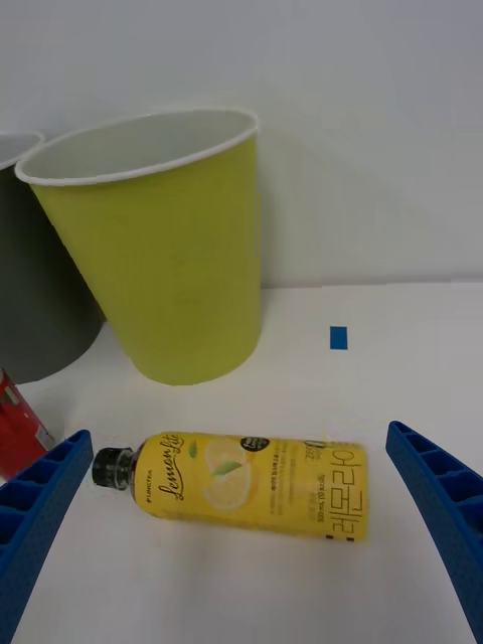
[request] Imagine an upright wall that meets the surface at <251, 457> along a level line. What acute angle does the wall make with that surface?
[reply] about 89 deg
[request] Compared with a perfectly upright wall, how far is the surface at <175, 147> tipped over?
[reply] about 8 deg
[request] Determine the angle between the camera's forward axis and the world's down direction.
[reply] about 51 deg
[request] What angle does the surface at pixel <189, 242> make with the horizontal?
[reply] about 82 deg
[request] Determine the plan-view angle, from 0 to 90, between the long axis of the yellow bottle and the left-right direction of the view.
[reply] about 9 deg
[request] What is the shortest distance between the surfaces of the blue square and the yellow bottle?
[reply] about 0.165m
